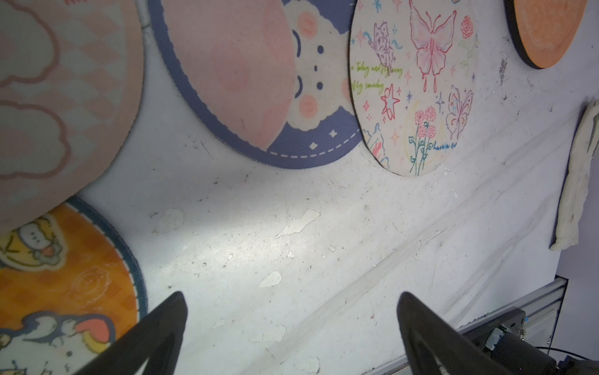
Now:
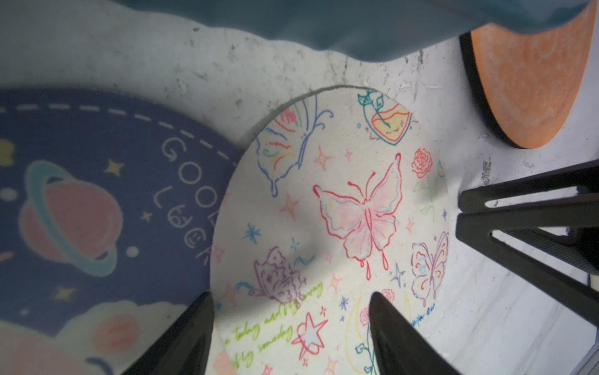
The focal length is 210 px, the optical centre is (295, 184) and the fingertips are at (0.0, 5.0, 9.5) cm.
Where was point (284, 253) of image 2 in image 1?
[388, 30]
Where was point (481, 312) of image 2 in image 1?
[482, 180]
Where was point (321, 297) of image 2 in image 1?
[400, 80]
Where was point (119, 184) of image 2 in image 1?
out of view
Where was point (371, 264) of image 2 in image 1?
[427, 81]
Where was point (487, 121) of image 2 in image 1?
[510, 27]
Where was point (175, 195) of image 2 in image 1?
out of view
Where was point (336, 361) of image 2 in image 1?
[398, 136]
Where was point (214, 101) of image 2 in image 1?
out of view
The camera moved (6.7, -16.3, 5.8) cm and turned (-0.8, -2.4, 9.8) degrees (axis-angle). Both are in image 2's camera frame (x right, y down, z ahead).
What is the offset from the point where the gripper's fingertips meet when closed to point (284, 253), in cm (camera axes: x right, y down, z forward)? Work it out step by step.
Same point in image 1: (388, 30)
Lens distortion: small, but non-square pixels can throw off triangulation
Depth ~ 10.9 cm
Right of the camera ~ -0.6 cm
Down from the camera ~ 3.3 cm
Offset = (right, down, depth) - fingertips = (-0.6, 3.3, 10.9) - (0.0, 5.0, 9.5) = (-0.6, -1.7, 1.4) cm
If I closed now, would that point be between the fingertips? no
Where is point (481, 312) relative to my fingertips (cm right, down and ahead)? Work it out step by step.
Same point in image 1: (482, 180)
Lens distortion: small
Without the rotation = (482, 180) rotated by (0.8, 2.4, -9.8) degrees = (495, 143)
Shift in y = 143 - 312 = -169 px
Pixels from centre = 143 - 184 = -41 px
Depth = (focal length * move down - pixels from centre * move ahead) / shift = (210 * (-16.3) - (-41) * 5.8) / (-169) = (-3423 - (-237.8)) / (-169) = -3185.2 / (-169) = 18.8 cm
Right of the camera ~ 16.7 cm
Down from the camera ~ 10.7 cm
Offset = (right, down, depth) - fingertips = (16.7, 10.7, 18.8) - (0.0, 5.0, 9.5) = (16.7, 5.7, 9.3) cm
If I closed now, would that point be between the fingertips? no
